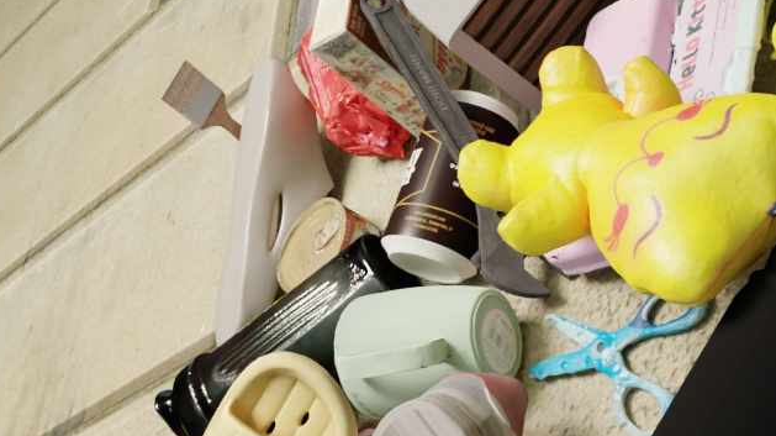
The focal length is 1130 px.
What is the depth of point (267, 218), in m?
0.965
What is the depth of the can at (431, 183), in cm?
82.3
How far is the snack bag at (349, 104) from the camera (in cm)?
99.6
